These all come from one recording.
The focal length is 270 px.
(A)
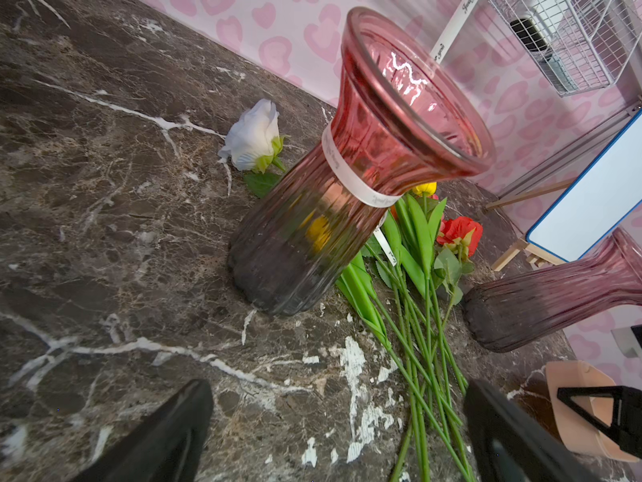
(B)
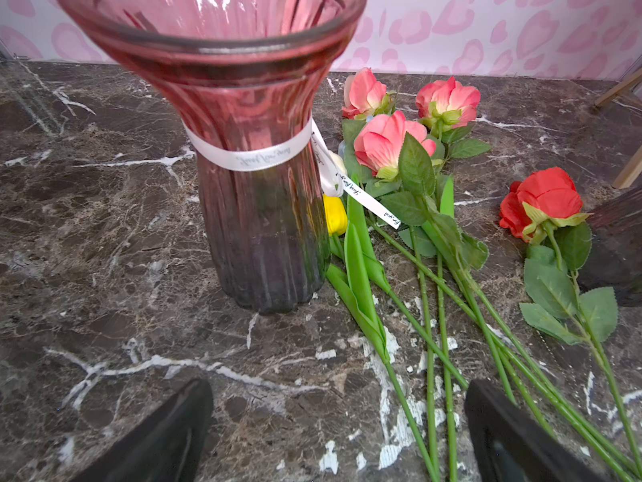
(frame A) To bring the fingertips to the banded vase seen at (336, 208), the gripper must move 1 millimetre left, 30 millimetres up and 93 millimetres forward.
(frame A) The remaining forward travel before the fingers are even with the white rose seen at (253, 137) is 231 millimetres.
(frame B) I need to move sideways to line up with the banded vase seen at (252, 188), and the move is 42 millimetres left.
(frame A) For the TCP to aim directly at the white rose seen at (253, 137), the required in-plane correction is 87 millimetres left and 50 millimetres up.
